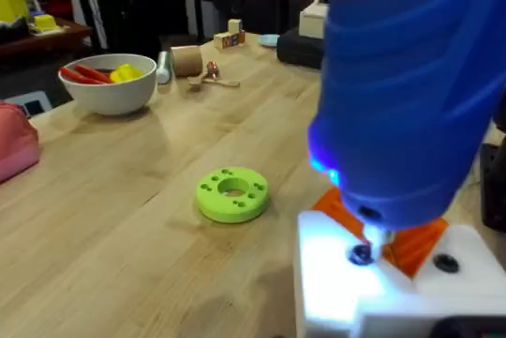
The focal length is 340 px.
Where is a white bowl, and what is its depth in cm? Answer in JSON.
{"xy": [108, 89], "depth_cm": 52.4}
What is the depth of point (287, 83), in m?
0.740
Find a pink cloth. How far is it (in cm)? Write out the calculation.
Location: (7, 145)
Edges: (12, 102), (12, 176)
Apparent size = 176 − 102 = 74 px
Physical size ≈ 10.0 cm
Distance from the camera = focal length × physical size ÷ apparent size = 340 × 10.0 ÷ 74 = 45.9 cm
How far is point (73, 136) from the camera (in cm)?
53.4
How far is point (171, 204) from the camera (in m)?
0.416
